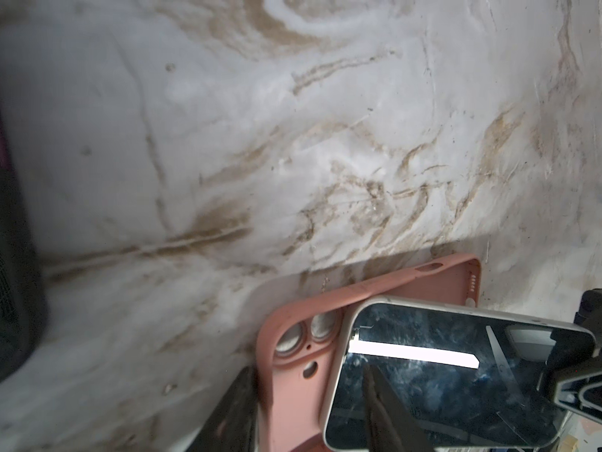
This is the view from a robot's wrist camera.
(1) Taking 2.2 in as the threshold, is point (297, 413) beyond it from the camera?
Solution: yes
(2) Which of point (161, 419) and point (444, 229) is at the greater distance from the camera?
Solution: point (444, 229)
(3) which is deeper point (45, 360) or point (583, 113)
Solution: point (583, 113)
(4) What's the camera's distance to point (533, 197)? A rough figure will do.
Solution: approx. 8 in
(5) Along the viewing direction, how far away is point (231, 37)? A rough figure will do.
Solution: approx. 3 in
